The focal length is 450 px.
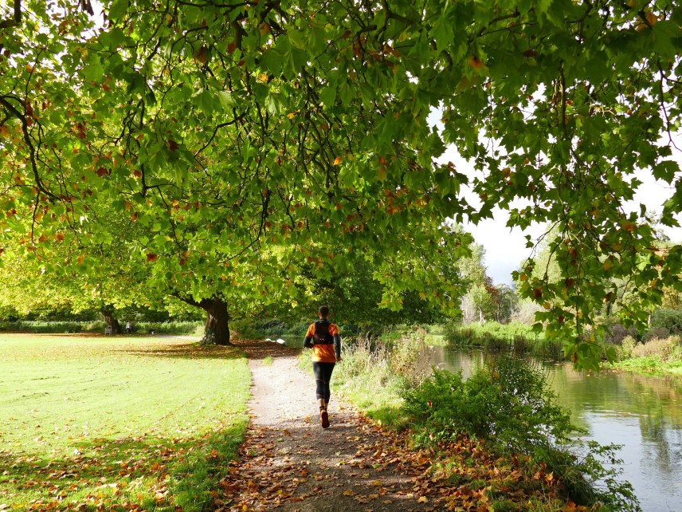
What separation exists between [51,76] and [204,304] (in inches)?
780

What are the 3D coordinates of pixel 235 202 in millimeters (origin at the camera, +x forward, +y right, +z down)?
(6520, -1541, -774)

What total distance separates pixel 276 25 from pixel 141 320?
172ft

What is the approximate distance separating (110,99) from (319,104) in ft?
9.20

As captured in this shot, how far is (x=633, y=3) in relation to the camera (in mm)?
2955

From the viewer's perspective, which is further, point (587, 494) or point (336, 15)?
point (587, 494)

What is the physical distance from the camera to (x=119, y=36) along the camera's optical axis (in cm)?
352

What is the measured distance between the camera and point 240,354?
22667mm

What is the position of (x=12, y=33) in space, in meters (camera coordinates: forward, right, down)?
(5.71, -4.21, -2.85)

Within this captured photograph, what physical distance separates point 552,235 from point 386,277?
79.5ft

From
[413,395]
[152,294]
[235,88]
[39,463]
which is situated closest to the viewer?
[235,88]

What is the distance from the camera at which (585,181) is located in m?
5.34

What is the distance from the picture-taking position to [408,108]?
9.76 feet

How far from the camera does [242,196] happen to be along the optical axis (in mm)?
6700

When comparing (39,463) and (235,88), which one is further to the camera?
(39,463)

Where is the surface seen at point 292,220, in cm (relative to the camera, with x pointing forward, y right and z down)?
(670, -72, -53)

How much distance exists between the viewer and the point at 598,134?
12.4 ft

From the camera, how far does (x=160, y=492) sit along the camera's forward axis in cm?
538

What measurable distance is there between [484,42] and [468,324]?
41307 mm

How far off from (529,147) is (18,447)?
347 inches

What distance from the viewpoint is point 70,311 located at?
137 ft

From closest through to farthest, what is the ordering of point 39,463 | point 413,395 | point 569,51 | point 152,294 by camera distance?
1. point 569,51
2. point 39,463
3. point 413,395
4. point 152,294
